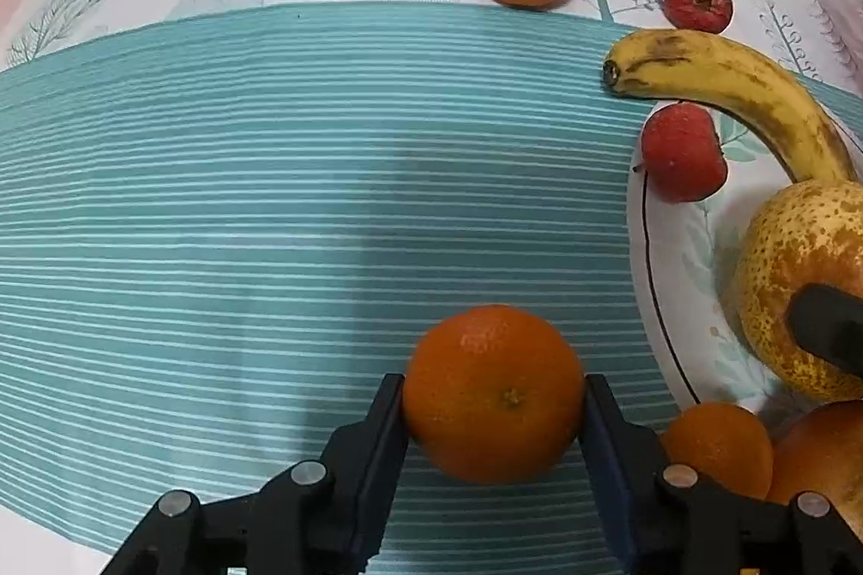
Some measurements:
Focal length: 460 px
Q: How wide is the orange at (491, 393), for grasping purposes? (in cm) Roughly is fine. Answer in JSON.
A: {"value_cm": 4}
Q: From the camera's point of view, which is nearer: the orange at (491, 393) or the red fruit at (679, 142)? Answer in JSON.
A: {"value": "orange"}
Q: Calculate the distance from the orange at (491, 393) to the red fruit at (679, 142). (in cm) Roughly is fine. Answer in JSON.
A: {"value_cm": 10}
